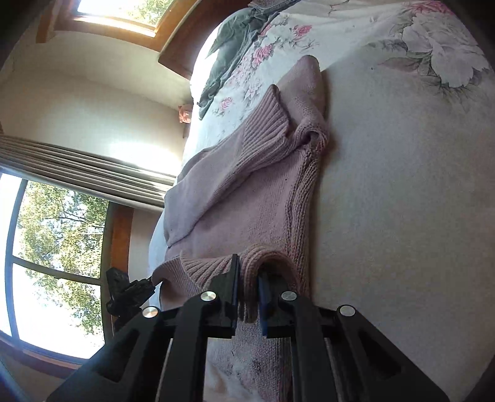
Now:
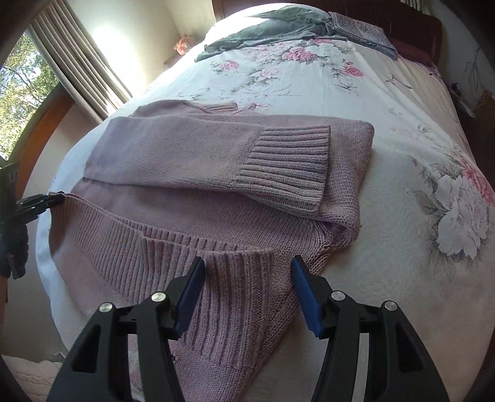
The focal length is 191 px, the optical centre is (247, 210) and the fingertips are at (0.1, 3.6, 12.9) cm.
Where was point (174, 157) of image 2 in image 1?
[207, 184]
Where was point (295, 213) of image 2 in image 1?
[282, 154]
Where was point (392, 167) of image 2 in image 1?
[347, 64]
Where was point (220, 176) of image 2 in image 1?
[230, 170]
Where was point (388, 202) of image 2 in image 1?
[356, 88]
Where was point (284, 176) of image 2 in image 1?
[264, 138]
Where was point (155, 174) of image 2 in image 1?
[201, 202]
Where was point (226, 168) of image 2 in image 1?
[233, 163]
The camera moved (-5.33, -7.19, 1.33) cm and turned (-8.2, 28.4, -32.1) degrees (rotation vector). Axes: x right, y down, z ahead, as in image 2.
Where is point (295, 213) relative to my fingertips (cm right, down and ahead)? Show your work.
Same point in image 1: (282, 154)
Lens distortion: small
With the camera's turn undone = (282, 154) rotated by (8.2, -28.4, 32.1) degrees = (224, 126)
Parallax in y = 126 - 213 = -87 px
Pixels from centre = 126 - 210 = -84 px
Depth = (focal length * move down - pixels from centre * move ahead) / parallax = (191 * (-7.19) - (-84) * 1.33) / (-87) = (-1373.29 - (-111.72)) / (-87) = -1261.57 / (-87) = 14.5 cm
Right of the camera: about 3.8 cm
Down from the camera: about 0.2 cm
From the fingertips = (right, down, depth) - fingertips = (3.8, 0.2, 14.5) - (0.1, 3.6, 12.9) = (3.7, -3.4, 1.6) cm
Between the fingers? no
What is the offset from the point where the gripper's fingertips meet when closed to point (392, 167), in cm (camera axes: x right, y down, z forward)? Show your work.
Same point in image 1: (347, 64)
Lens distortion: too large to triangulate
Depth: about 16.8 cm
Right of the camera: about 16.7 cm
Down from the camera: about -5.0 cm
From the fingertips = (right, down, depth) - fingertips = (16.7, -5.0, 16.8) - (0.1, 3.6, 12.9) = (16.6, -8.6, 3.9) cm
Between the fingers? no
